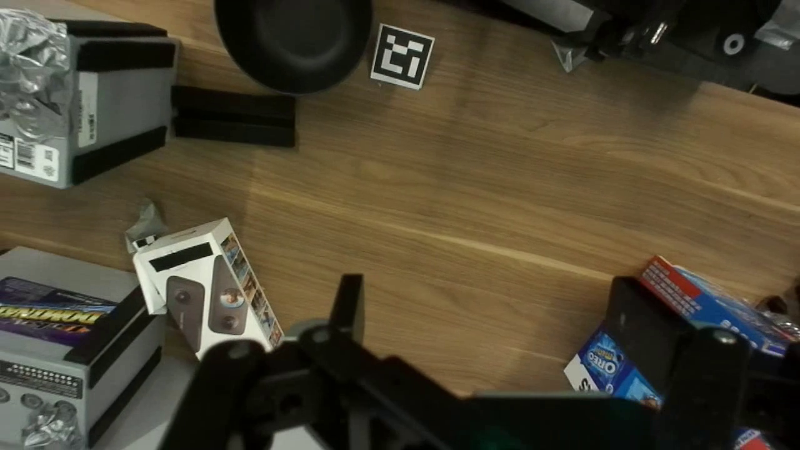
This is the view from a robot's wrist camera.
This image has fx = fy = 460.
**Not the length, the width: how wide is the marker tag? [meters] A rough figure will do.**
0.07 m

**Depth reading at the visible tabletop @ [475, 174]? [meters] A rough figure will do.**
0.63 m

**Find the distance between the marker tag and the camera. [meters] A rough figure will do.**
0.56 m

